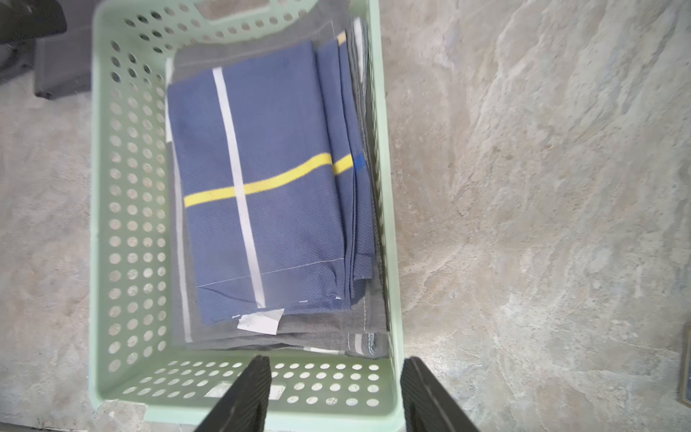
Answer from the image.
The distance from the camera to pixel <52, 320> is 12.4 in.
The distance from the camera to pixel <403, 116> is 9.7 in.
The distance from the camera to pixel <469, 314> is 8.9 in.
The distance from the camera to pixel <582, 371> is 8.2 in.
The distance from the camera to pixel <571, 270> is 8.4 in.
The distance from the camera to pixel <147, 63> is 10.2 in.
